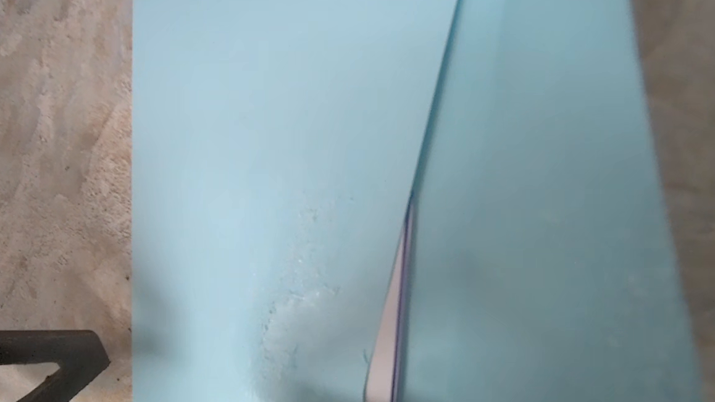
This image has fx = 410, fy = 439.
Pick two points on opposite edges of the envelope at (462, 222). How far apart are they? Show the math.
Actual size ≈ 14.3 cm
Edge pixels: (132, 224), (665, 222)
Size in pixels = √((665 − 132)² + (224 − 222)²) = 533 px
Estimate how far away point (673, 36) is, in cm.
7.1
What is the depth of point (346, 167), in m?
0.103
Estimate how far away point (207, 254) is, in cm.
12.9
